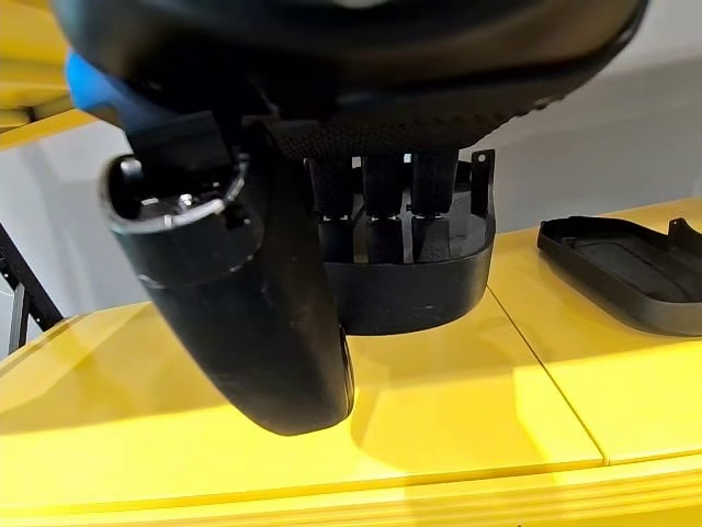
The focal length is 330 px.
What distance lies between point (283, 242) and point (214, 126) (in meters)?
0.02

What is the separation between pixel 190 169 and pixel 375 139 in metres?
0.03

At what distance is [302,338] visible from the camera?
77mm

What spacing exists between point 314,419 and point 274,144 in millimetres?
72

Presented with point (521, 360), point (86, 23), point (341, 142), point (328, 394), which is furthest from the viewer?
point (521, 360)

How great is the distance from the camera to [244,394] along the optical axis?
8.0 cm

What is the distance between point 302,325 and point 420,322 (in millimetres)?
41

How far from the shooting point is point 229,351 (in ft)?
0.23

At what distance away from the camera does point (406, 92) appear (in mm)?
52

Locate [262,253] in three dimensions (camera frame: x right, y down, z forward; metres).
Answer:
(-0.017, -0.004, 0.063)

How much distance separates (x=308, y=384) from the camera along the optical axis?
84 mm

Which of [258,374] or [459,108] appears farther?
[258,374]

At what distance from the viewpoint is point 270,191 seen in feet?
0.20

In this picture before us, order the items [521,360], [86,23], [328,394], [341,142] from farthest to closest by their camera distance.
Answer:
1. [521,360]
2. [328,394]
3. [341,142]
4. [86,23]

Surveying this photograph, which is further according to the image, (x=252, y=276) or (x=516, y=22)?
(x=252, y=276)

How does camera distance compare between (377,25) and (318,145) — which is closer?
(377,25)

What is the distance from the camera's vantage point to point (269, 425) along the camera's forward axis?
0.09 meters

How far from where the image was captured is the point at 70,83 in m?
0.05

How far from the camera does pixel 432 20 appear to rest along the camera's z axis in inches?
1.64

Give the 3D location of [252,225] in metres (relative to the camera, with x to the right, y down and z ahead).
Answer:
(-0.018, -0.009, 0.060)

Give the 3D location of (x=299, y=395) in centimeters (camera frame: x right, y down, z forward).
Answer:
(-1.3, 3.1, 8.5)

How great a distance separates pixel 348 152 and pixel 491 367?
0.23m
